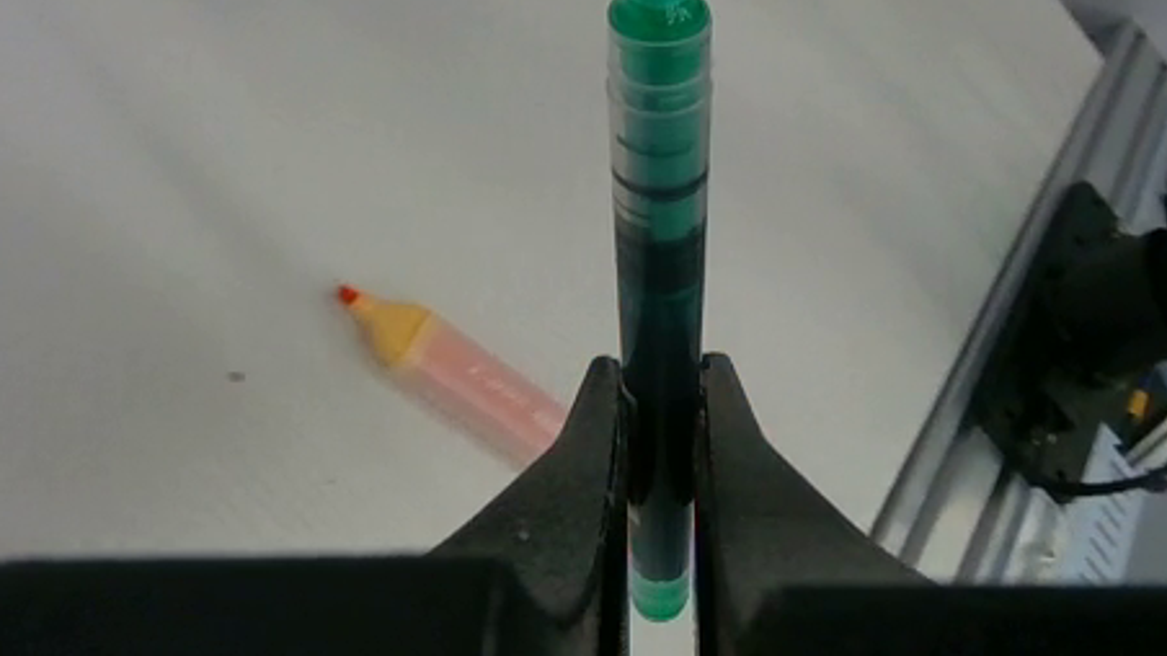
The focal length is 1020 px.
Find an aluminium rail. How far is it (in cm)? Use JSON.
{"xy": [1103, 135], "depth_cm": 63.8}
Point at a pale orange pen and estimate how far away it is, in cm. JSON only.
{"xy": [455, 365], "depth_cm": 31.2}
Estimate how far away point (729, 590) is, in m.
0.07
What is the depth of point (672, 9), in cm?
9.2
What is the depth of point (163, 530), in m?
0.26
